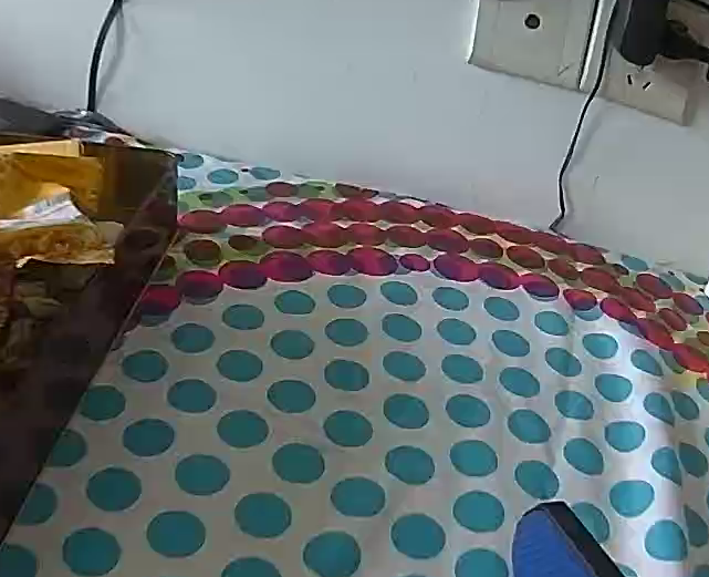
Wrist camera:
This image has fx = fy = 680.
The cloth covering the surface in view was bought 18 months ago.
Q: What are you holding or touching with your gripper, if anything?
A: Nothing that can be seen
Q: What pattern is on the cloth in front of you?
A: Coloured polka dots
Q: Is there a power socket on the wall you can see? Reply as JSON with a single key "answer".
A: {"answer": "yes"}
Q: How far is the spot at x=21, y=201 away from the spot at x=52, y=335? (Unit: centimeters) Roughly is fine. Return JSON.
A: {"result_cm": 11}
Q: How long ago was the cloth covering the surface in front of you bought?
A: The cloth was bought 18 months ago.
